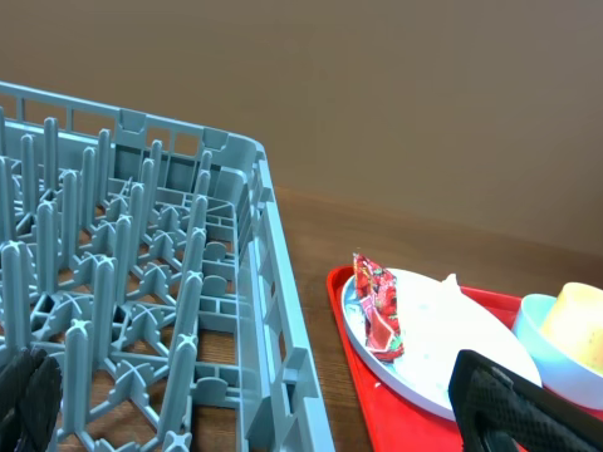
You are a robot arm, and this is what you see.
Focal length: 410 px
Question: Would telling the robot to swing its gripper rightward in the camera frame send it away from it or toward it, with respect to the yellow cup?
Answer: Toward it.

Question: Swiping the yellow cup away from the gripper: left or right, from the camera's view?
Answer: Right.

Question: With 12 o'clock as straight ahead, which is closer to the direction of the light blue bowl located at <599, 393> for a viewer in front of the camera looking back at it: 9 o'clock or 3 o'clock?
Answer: 9 o'clock.

